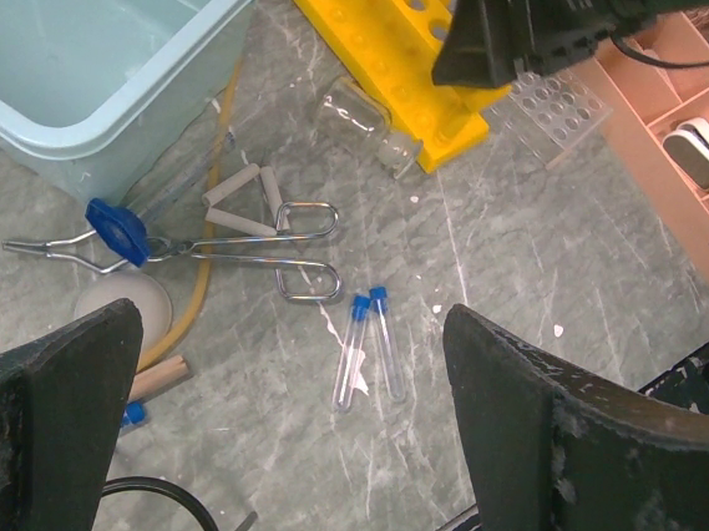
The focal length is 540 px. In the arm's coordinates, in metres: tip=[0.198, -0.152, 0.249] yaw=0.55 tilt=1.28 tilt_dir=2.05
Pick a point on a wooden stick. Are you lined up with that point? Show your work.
Wooden stick: at (168, 372)
Going straight down, the gripper lands at: (228, 402)
Error right in the picture ≈ -0.042 m
Error up in the picture ≈ 0.016 m
Picture right, in the arm's axes = (cos(yaw), sin(yaw)) = (cos(0.55), sin(0.55)) = (0.853, 0.523)
Picture up, in the arm's axes = (-sin(yaw), cos(yaw)) = (-0.523, 0.853)
Move = error right × picture right + error up × picture up = -0.042 × (0.853, 0.523) + 0.016 × (-0.523, 0.853) = (-0.044, -0.008) m
Goal = tip + move = (0.198, -0.152) + (-0.044, -0.008) = (0.154, -0.160) m
Length of the move = √((-0.044)² + (-0.008)²) = 0.045 m
Lined up (within 0.02 m)? 0.045 ≥ 0.02, so no
